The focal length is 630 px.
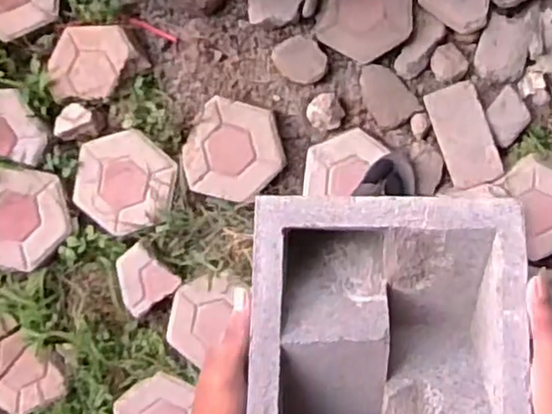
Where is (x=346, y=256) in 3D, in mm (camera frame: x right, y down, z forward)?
(58, 38, 507)

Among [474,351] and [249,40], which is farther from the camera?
[249,40]

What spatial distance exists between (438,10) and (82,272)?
907 millimetres

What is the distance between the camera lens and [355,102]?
51.35 inches

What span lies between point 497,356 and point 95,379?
1.13 metres

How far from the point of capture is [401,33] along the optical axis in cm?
122.6

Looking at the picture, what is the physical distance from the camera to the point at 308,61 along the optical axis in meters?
1.25

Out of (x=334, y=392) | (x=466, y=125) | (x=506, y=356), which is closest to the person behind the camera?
(x=506, y=356)

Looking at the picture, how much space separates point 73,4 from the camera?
1317mm

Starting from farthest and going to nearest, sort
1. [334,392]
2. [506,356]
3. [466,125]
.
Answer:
[466,125], [334,392], [506,356]

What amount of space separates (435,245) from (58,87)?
1.09 meters

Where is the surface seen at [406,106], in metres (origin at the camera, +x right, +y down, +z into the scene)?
(0.277, -0.213, 1.293)

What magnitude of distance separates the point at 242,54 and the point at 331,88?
19.8cm

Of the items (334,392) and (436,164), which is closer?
(334,392)

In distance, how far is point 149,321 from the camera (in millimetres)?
1418

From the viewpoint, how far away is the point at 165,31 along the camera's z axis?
1325 millimetres

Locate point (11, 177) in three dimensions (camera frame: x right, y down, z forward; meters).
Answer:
(-0.522, -0.067, 1.360)

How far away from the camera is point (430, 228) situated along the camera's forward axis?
45.4 centimetres

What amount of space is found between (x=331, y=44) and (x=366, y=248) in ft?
2.78

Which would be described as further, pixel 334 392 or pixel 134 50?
pixel 134 50

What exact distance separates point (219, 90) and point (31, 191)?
16.72 inches

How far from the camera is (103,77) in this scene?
1.32 metres

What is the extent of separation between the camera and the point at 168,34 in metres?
1.32
